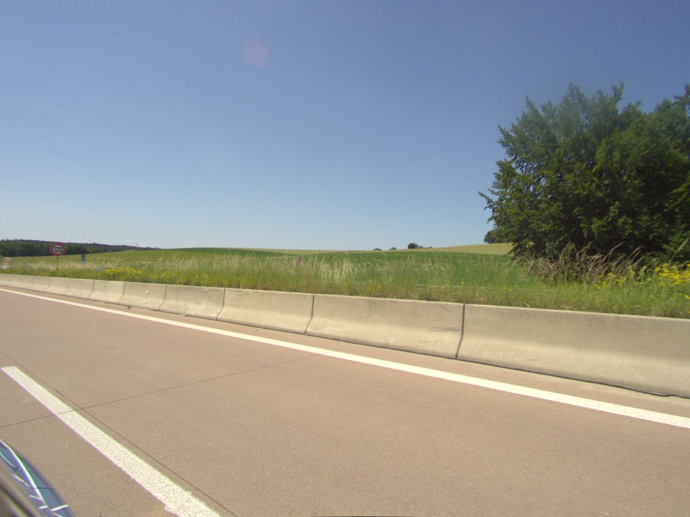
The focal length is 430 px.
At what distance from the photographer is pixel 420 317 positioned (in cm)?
711

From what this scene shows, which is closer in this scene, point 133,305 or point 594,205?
point 133,305

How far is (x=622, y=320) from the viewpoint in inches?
200

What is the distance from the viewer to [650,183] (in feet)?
115

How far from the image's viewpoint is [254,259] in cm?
1247

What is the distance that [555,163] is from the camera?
3325 cm

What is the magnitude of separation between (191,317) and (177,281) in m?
2.22

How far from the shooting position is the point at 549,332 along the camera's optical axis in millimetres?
5641

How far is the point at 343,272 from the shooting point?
9.56 m

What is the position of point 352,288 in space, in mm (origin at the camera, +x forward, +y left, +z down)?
(9158, -177, 629)

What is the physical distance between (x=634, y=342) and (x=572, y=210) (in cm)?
3467

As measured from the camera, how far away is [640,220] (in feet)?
102

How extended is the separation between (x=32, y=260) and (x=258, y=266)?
2079 cm

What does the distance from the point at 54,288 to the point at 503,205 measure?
34362mm

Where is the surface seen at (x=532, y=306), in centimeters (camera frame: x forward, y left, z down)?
(618, -275, 69)

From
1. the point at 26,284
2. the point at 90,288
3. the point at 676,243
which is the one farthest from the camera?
the point at 676,243

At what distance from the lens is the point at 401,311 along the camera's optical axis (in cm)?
738

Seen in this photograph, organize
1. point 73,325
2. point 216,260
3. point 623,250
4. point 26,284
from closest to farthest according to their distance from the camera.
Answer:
point 73,325, point 216,260, point 26,284, point 623,250

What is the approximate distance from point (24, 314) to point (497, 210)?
35.1m

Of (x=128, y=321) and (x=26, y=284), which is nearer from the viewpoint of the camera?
(x=128, y=321)

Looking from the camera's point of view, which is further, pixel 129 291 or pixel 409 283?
pixel 129 291

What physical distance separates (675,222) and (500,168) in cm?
1437

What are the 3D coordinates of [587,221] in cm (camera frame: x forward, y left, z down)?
(3148, -1823, -273)
